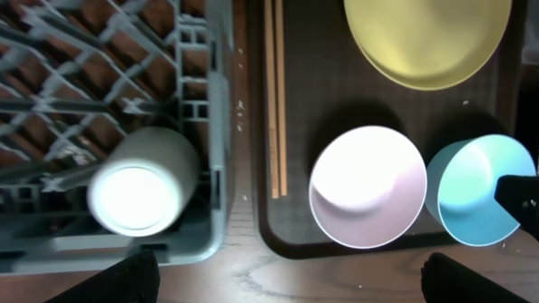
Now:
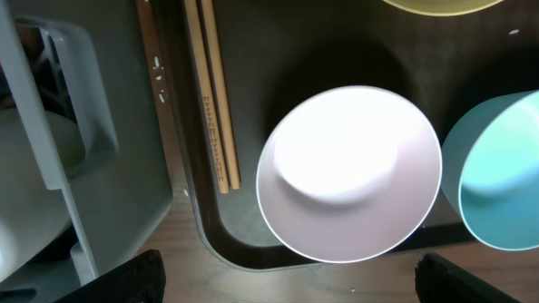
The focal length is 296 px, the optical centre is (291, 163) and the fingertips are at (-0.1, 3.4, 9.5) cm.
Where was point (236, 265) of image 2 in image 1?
[278, 255]
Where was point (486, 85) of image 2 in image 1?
[450, 134]
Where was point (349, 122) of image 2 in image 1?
[365, 152]
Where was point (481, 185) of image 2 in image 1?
[452, 204]
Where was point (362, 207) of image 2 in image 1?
[370, 214]
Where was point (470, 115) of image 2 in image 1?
[440, 153]
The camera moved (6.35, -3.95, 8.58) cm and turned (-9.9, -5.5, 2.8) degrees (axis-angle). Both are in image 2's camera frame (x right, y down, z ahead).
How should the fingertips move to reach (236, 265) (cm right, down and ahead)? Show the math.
Same point in image 1: (278, 255)
Lens distortion: small
Without the rotation = (278, 255) rotated by (9.9, 5.5, -2.8) degrees = (310, 201)
Disparity in x = 310 − 236 = 74 px
Pixels from centre = 310 − 291 = 19 px
Depth = (focal length × move right − pixels from centre × move ahead) ÷ disparity = (296 × 6.35 − 19 × 8.58) ÷ 74 = (1879.6 − 163.02) ÷ 74 = 1716.58 ÷ 74 = 23.2 cm
Right of the camera = (x − centre x) × depth ÷ focal length = (236 − 291) × 23.2 ÷ 296 = -4.3 cm
Down from the camera = (y − centre y) × depth ÷ focal length = (265 − 163) × 23.2 ÷ 296 = 8.0 cm
Offset = (right, down, depth) − fingertips = (-4.3, 8.0, 23.2) − (-0.1, 3.4, 9.5) = (-4.2, 4.6, 13.7) cm
Between the fingers? no
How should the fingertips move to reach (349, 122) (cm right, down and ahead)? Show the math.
Same point in image 1: (365, 152)
Lens distortion: small
Without the rotation = (365, 152) rotated by (9.9, 5.5, -2.8) degrees = (396, 94)
Disparity in x = 396 − 349 = 47 px
Pixels from centre = 396 − 291 = 105 px
Depth = (focal length × move right − pixels from centre × move ahead) ÷ disparity = (296 × 6.35 − 105 × 8.58) ÷ 47 = (1879.6 − 900.9) ÷ 47 = 978.7 ÷ 47 = 20.8 cm
Right of the camera = (x − centre x) × depth ÷ focal length = (349 − 291) × 20.8 ÷ 296 = 4.1 cm
Down from the camera = (y − centre y) × depth ÷ focal length = (122 − 163) × 20.8 ÷ 296 = -2.9 cm
Offset = (right, down, depth) − fingertips = (4.1, -2.9, 20.8) − (-0.1, 3.4, 9.5) = (4.2, -6.3, 11.3) cm
Between the fingers? no
